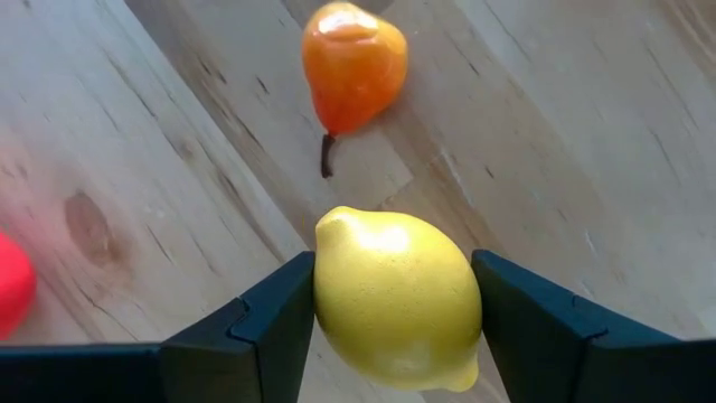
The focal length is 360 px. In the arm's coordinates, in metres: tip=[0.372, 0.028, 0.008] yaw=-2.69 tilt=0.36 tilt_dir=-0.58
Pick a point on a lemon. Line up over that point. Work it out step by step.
Lemon: pixel (398, 308)
Where the gripper would land: (400, 263)
Error right in the picture: about 0.002 m
Error up in the picture: about -0.004 m
Picture right, in the arm's axes = (cos(yaw), sin(yaw)) = (cos(-2.69), sin(-2.69)) = (-0.900, -0.436)
Picture up, in the arm's axes = (-sin(yaw), cos(yaw)) = (0.436, -0.900)
Move = error right * picture right + error up * picture up = 0.002 * (-0.900, -0.436) + (-0.004) * (0.436, -0.900) = (-0.004, 0.003) m
Goal = tip + move = (0.372, 0.028) + (-0.004, 0.003) = (0.368, 0.031) m
Length of the move = sqrt((-0.004)^2 + 0.003^2) = 0.005 m
Lined up before the move (within 0.02 m)? 0.005 < 0.02, so yes
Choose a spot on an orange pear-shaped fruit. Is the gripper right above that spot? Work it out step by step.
Orange pear-shaped fruit: pixel (354, 43)
Where the gripper would land: (400, 263)
Error right in the picture: about -0.011 m
Error up in the picture: about 0.061 m
Picture right, in the arm's axes = (cos(yaw), sin(yaw)) = (cos(-2.69), sin(-2.69)) = (-0.900, -0.436)
Picture up, in the arm's axes = (-sin(yaw), cos(yaw)) = (0.436, -0.900)
Move = error right * picture right + error up * picture up = -0.011 * (-0.900, -0.436) + 0.061 * (0.436, -0.900) = (0.036, -0.050) m
Goal = tip + move = (0.372, 0.028) + (0.036, -0.050) = (0.408, -0.022) m
Length of the move = sqrt(0.036^2 + (-0.050)^2) = 0.062 m
Lined up (within 0.02 m)? 0.062 >= 0.02, so no
